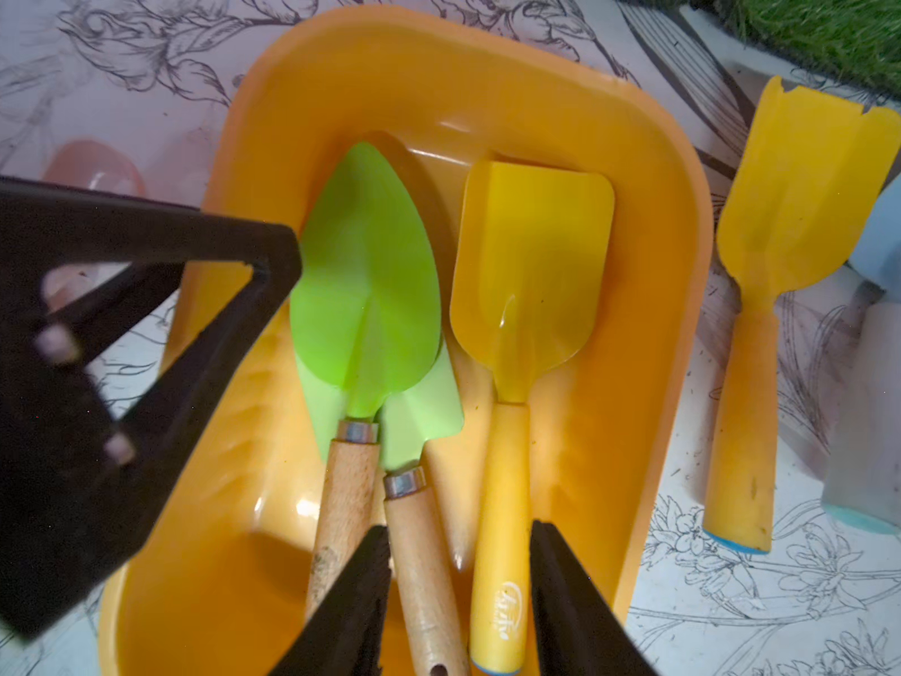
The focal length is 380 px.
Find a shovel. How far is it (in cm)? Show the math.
Pixel: (821, 151)
Edges: (706, 503), (837, 98)
Size in pixels = sqrt((837 - 706)^2 + (503 - 98)^2) = 426 px
Real size: about 18.8 cm
Depth = focal length * real size / size in pixels = 380 * 18.8 / 426 = 16.8 cm
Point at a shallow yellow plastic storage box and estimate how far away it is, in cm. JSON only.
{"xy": [397, 78], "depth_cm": 14.5}
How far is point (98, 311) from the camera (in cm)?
11.1
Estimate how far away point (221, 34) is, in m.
0.187
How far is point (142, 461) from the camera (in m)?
0.073
